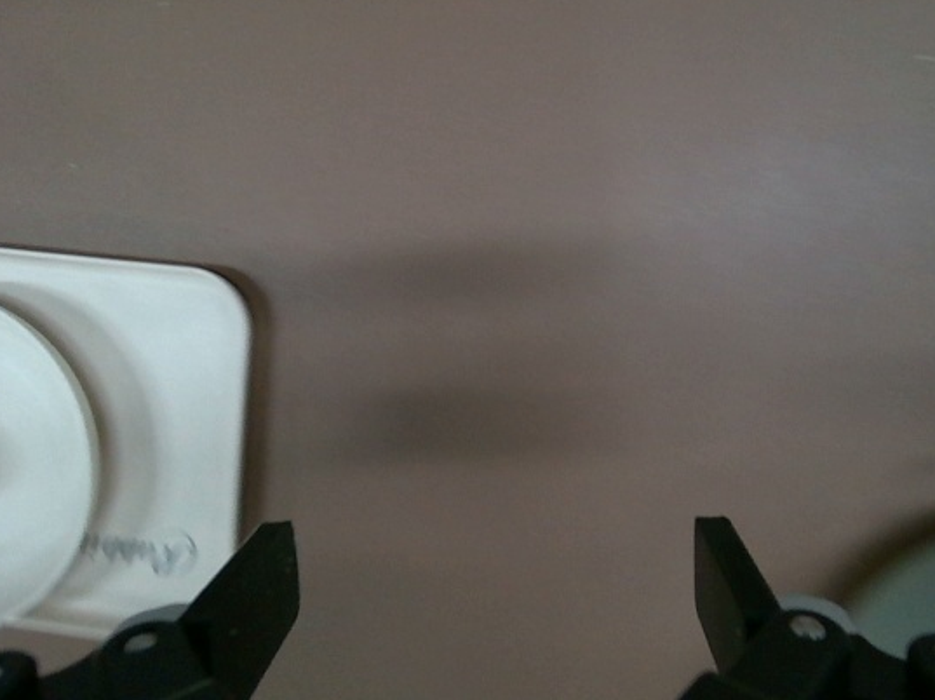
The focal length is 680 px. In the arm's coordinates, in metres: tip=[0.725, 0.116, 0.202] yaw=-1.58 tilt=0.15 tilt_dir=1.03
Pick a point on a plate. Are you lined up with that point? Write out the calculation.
Plate: pixel (39, 451)
Going straight down, the gripper lands at: (566, 380)
Gap right in the picture ≈ -0.314 m
Gap up in the picture ≈ -0.046 m
Picture right, in the arm's axes = (cos(yaw), sin(yaw)) = (cos(-1.58), sin(-1.58)) = (-0.009, -1.000)
Picture up, in the arm's axes = (-sin(yaw), cos(yaw)) = (1.000, -0.009)
Move = gap right · picture right + gap up · picture up = -0.314 · (-0.009, -1.000) + (-0.046) · (1.000, -0.009) = (-0.043, 0.314) m
Target = tip + move = (0.725, 0.116) + (-0.043, 0.314) = (0.682, 0.430) m
Distance to move = √((-0.043)² + 0.314²) = 0.317 m
Lined up (within 0.02 m)? 0.317 ≥ 0.02, so no
